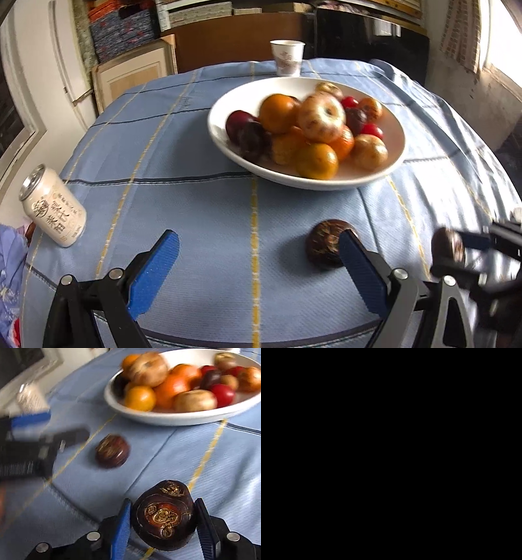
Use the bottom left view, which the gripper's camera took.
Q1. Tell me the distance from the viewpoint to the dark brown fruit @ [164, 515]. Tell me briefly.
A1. From where the picture was taken, the dark brown fruit @ [164, 515] is about 101 millimetres away.

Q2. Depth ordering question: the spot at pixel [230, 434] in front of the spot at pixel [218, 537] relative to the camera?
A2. no

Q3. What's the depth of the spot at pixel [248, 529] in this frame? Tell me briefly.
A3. The camera is separated from the spot at pixel [248, 529] by 107 millimetres.

